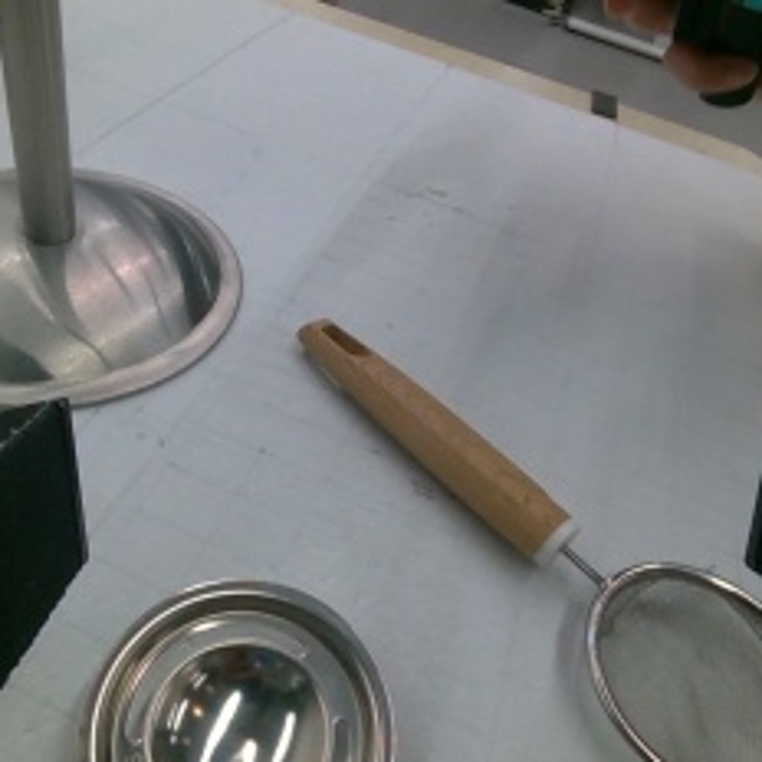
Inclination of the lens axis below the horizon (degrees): 43
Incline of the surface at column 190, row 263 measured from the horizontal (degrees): 5
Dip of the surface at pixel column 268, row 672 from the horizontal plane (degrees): 6
